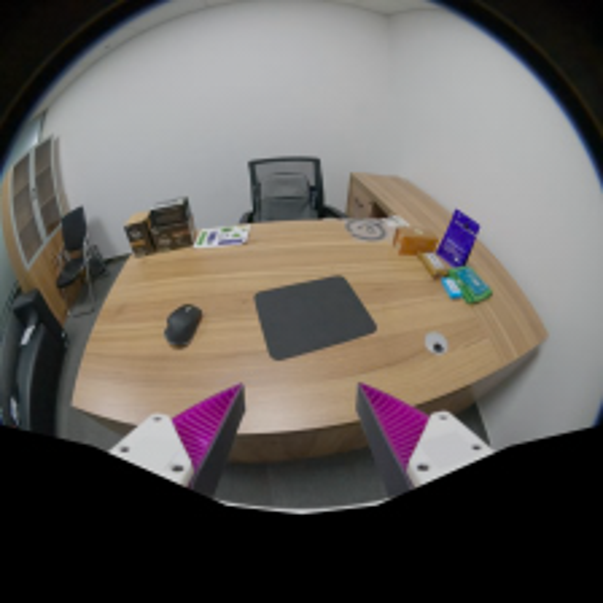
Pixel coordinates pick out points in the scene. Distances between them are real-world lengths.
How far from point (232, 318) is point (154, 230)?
472 mm

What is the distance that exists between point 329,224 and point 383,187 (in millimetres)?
722

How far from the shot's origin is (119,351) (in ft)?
1.478

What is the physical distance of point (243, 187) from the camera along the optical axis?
5.838ft

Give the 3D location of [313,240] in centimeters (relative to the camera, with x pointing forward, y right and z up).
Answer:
(79.6, 4.0, 20.5)

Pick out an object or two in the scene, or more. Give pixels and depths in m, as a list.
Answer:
- wooden desk (378, 378): 0.448 m
- black office chair (286, 189): 1.172 m
- purple box (458, 235): 0.689 m
- black mouse (184, 324): 0.479 m

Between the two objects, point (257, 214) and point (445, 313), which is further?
point (257, 214)

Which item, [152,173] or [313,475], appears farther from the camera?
[152,173]

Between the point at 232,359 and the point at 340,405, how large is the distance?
238mm

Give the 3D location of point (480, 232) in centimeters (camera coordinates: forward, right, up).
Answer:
(94.5, 95.5, 36.1)

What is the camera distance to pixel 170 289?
24.06 inches

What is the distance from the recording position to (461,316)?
0.570 meters

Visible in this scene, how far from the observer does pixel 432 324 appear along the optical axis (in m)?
0.551

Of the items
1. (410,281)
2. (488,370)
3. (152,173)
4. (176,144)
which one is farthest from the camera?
(152,173)

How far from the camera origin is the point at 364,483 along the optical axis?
2.730 feet

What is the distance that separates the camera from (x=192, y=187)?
5.523 feet

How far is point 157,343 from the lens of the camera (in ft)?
1.579

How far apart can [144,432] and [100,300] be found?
2.325 m
